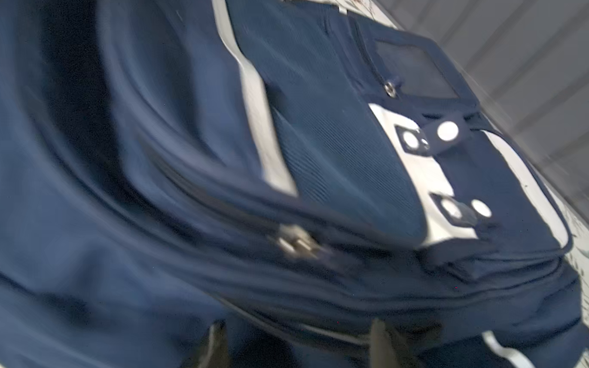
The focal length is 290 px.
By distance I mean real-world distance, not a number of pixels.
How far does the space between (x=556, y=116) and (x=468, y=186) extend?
0.260 metres

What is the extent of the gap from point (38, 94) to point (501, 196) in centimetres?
30.7

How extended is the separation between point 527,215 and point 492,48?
0.908ft

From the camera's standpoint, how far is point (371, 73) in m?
0.288

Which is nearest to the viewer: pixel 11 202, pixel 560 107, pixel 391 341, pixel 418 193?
pixel 391 341

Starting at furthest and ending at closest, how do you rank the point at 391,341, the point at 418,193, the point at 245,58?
the point at 418,193 > the point at 245,58 > the point at 391,341

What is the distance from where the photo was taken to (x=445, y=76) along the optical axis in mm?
346

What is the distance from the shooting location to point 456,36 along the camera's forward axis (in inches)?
17.18

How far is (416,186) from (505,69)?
323mm

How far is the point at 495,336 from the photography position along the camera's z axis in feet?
0.659

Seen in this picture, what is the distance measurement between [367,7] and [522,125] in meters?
0.294

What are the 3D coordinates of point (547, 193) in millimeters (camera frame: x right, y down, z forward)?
(244, 8, 272)

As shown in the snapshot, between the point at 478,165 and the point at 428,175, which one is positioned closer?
the point at 428,175

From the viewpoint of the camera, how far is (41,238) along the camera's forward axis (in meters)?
0.113

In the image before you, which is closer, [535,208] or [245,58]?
[245,58]

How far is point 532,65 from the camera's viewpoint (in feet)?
1.227

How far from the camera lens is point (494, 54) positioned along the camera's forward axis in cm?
40.5

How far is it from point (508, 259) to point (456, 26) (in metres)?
0.371

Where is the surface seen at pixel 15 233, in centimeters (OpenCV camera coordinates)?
(-10.2, 1.7, 11.0)

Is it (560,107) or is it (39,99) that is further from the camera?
(560,107)

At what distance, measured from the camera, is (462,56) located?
44.0cm

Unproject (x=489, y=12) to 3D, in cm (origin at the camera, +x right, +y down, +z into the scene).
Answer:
(27.7, -22.7, 39.1)

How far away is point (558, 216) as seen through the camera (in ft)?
0.852
